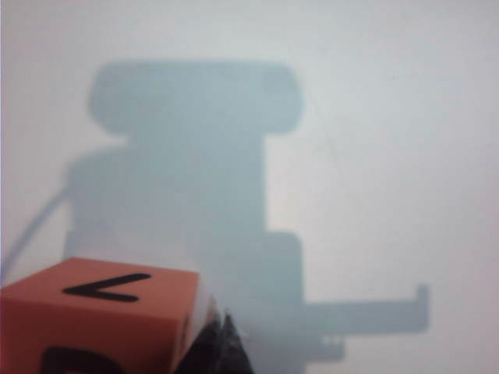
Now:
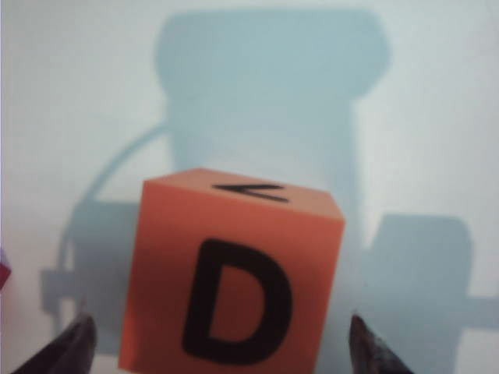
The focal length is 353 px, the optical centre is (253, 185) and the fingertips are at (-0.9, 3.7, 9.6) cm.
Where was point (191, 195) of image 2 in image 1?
[32, 306]
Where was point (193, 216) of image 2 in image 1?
[35, 327]
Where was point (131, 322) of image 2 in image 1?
out of view
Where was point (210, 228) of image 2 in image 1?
[51, 338]
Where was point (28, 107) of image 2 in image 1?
out of view
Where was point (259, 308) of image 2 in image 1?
out of view
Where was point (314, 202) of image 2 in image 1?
[167, 296]
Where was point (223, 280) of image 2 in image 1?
out of view
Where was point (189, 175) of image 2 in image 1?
[48, 275]
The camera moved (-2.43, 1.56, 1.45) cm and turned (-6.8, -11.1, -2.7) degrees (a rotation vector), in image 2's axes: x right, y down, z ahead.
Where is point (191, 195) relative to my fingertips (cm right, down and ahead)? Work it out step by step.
Match in image 1: (32, 306)
Lens distortion: small
Corrected for the turn = (32, 306) rotated by (6.8, 11.1, 2.7) degrees = (119, 244)
Shift in x = 119 - 191 = -72 px
Pixels from centre = 119 - 253 = -134 px
Depth = (focal length * move right - pixels from centre * move ahead) / shift = (353 * (-2.43) - (-134) * 1.45) / (-72) = (-857.79 - (-194.3)) / (-72) = -663.49 / (-72) = 9.2 cm
Right of the camera = (x - centre x) * depth / focal length = (191 - 253) * 9.2 / 353 = -1.6 cm
Down from the camera = (y - centre y) * depth / focal length = (195 - 185) * 9.2 / 353 = 0.3 cm
Offset = (right, down, depth) - fingertips = (-1.6, 0.3, 9.2) - (-0.9, 3.7, 9.6) = (-0.7, -3.4, -0.4) cm
Would the fingertips close on that exact spot? no
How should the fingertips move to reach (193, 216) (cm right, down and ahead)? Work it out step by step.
Match in image 1: (35, 327)
Lens distortion: small
Corrected for the turn = (35, 327) rotated by (6.8, 11.1, 2.7) degrees = (122, 262)
Shift in x = 122 - 193 = -71 px
Pixels from centre = 122 - 253 = -131 px
Depth = (focal length * move right - pixels from centre * move ahead) / shift = (353 * (-2.43) - (-131) * 1.45) / (-71) = (-857.79 - (-189.95)) / (-71) = -667.84 / (-71) = 9.4 cm
Right of the camera = (x - centre x) * depth / focal length = (193 - 253) * 9.4 / 353 = -1.6 cm
Down from the camera = (y - centre y) * depth / focal length = (216 - 185) * 9.4 / 353 = 0.8 cm
Offset = (right, down, depth) - fingertips = (-1.6, 0.8, 9.4) - (-0.9, 3.7, 9.6) = (-0.7, -2.9, -0.2) cm
Would the fingertips close on that exact spot? no
